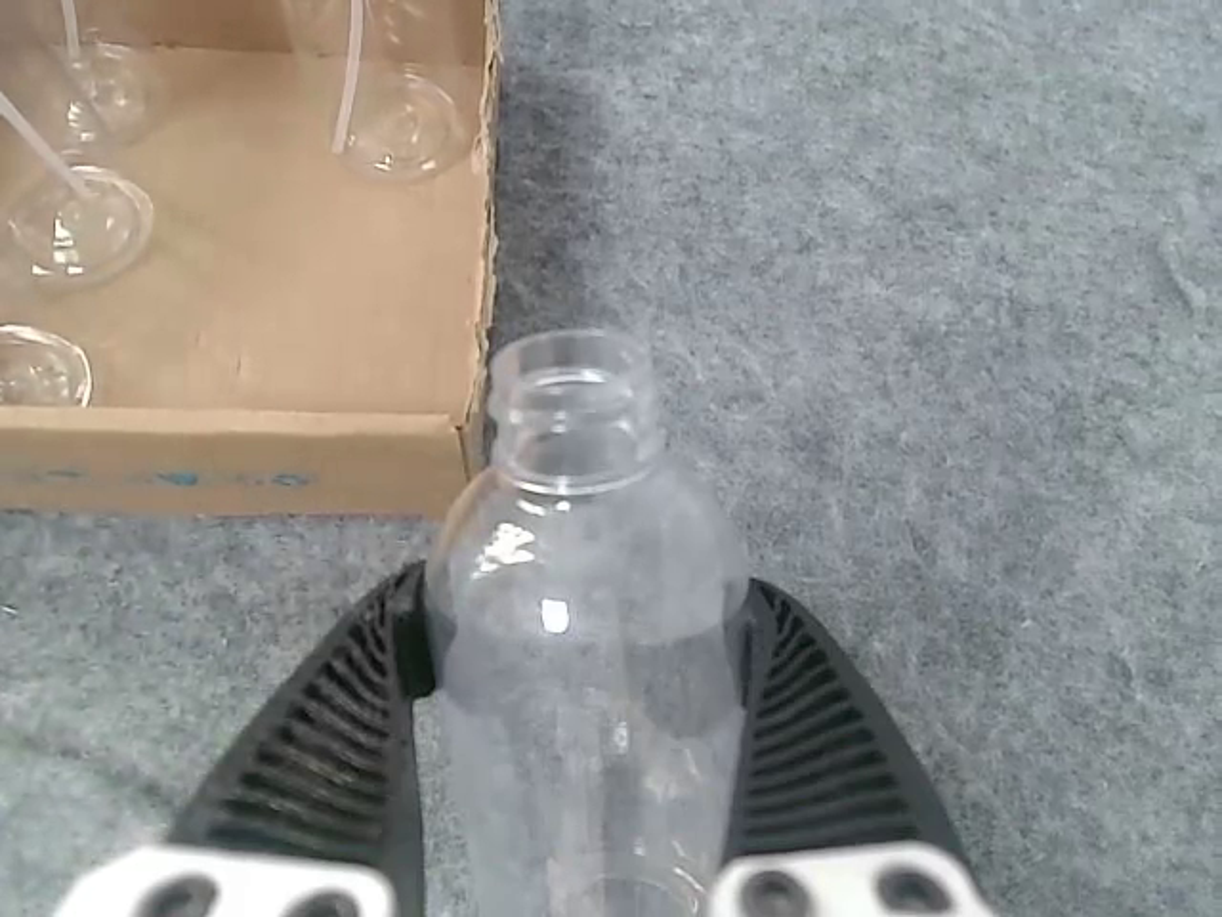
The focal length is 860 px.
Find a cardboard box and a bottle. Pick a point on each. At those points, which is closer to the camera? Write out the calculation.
Cardboard box: at (287, 354), depth ≈ 23.5 cm
Bottle: at (587, 577), depth ≈ 11.9 cm
Depths: 11.9 < 23.5
Answer: bottle
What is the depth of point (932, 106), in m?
0.288
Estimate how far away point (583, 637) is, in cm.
11.8
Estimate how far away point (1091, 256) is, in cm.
26.9
